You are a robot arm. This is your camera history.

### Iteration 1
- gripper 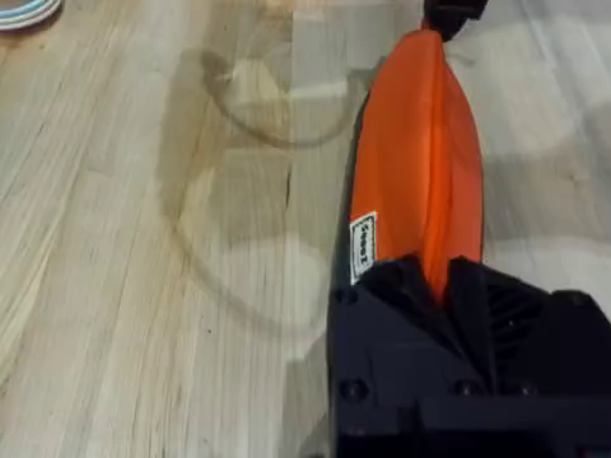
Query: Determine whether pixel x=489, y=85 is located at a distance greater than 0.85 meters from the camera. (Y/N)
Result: N.
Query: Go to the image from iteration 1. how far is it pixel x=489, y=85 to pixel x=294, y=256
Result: 0.233 meters.

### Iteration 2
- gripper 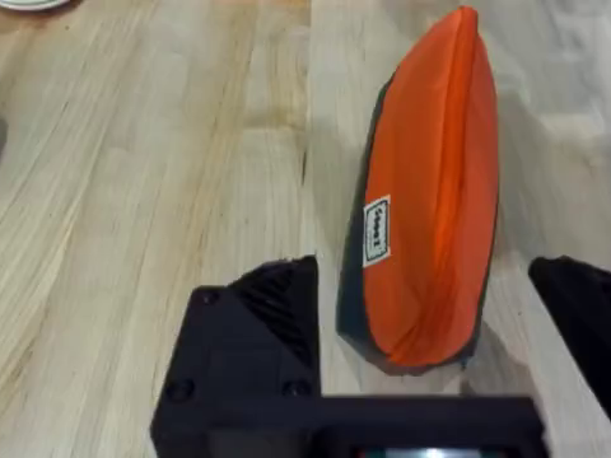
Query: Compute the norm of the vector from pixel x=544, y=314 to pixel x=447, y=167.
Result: 0.132 meters.
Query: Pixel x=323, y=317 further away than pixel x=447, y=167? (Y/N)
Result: Y.
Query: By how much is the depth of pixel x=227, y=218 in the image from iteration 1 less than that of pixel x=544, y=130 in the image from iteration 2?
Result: 0.055 meters.
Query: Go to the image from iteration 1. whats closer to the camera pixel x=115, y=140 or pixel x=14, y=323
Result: Pixel x=14, y=323.
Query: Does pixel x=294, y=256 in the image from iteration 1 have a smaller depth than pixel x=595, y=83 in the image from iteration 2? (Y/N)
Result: Y.
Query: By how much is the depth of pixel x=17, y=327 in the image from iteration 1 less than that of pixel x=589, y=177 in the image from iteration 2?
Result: 0.079 meters.
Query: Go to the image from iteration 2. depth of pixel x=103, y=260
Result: 0.275 meters.
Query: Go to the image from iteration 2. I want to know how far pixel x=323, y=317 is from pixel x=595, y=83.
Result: 0.316 meters.
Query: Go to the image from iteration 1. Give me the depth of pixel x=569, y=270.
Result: 0.297 meters.
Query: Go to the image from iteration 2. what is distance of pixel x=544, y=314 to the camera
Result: 0.274 meters.
